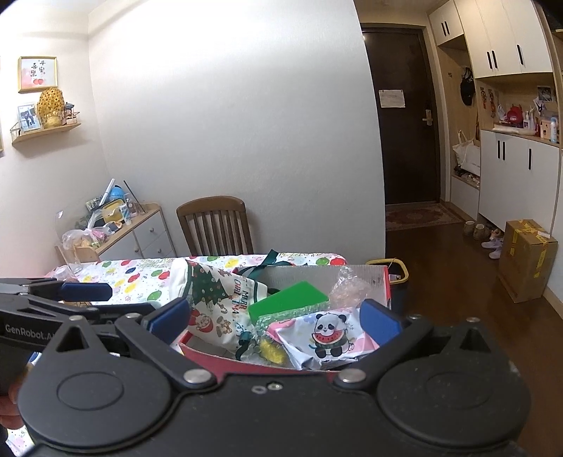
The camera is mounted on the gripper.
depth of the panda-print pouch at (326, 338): 0.29 m
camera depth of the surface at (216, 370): 0.31 m
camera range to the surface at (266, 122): 1.22 m
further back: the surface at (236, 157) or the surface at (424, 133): the surface at (424, 133)
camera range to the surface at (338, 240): 1.44 m
